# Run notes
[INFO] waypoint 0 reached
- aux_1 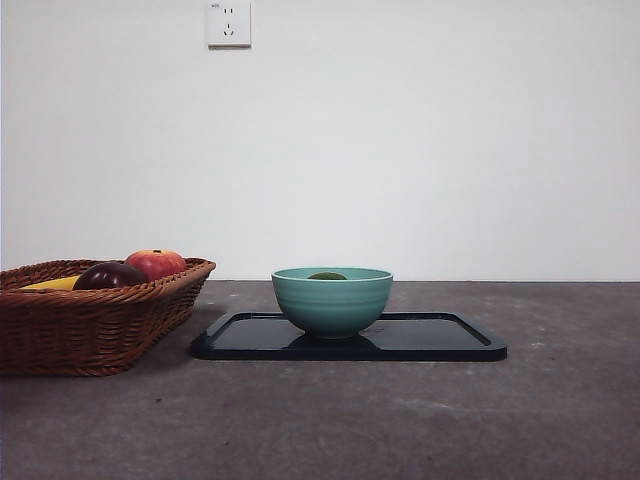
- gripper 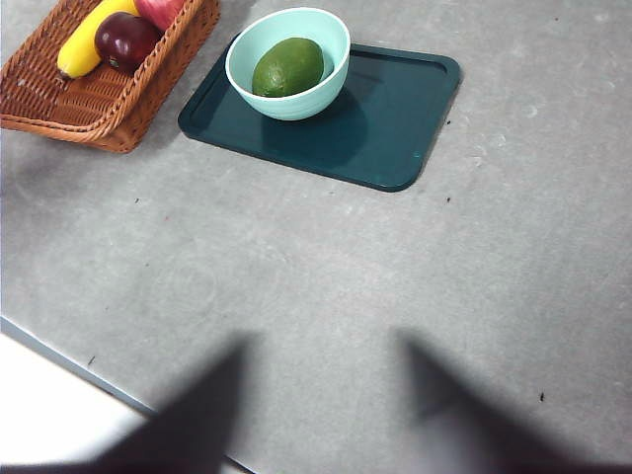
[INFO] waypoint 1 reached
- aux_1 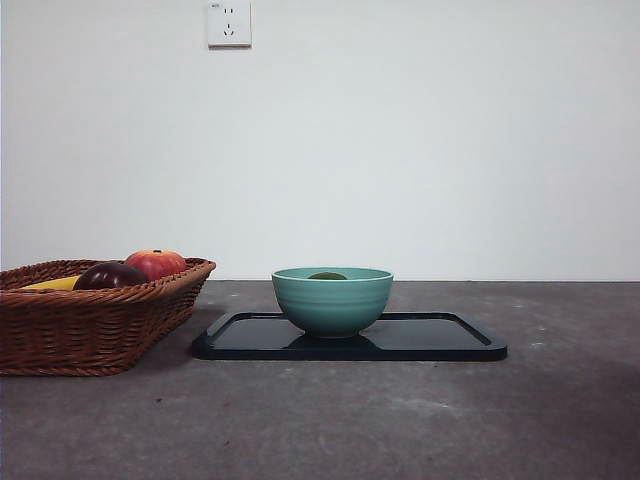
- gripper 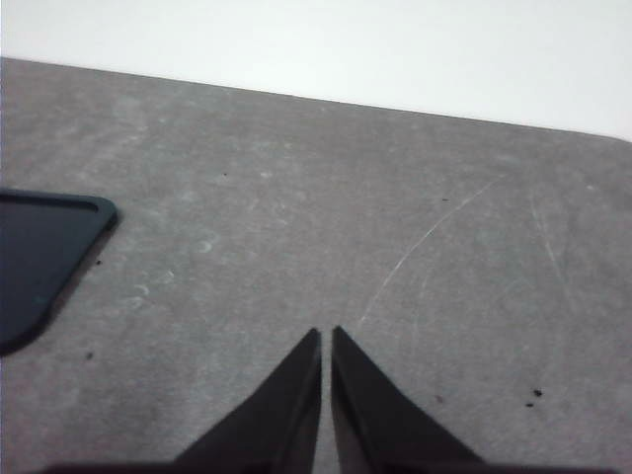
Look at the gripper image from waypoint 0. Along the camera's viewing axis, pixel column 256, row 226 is 40.4 cm out.
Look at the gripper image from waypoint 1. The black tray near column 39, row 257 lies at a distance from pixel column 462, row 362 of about 28.6 cm.
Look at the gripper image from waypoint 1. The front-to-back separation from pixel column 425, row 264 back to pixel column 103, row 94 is 22.8 cm.
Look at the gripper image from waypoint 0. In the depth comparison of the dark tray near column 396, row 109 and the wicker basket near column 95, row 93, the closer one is the dark tray.
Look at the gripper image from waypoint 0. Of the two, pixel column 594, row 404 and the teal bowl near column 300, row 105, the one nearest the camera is pixel column 594, row 404.
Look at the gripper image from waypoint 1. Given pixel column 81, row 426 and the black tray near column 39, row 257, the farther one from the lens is the black tray near column 39, row 257.
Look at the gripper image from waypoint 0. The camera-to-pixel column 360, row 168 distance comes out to 40.7 cm.
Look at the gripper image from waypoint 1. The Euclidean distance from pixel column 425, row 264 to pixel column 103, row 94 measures 48.4 cm.
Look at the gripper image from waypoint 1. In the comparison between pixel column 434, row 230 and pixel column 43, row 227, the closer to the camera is pixel column 43, row 227.
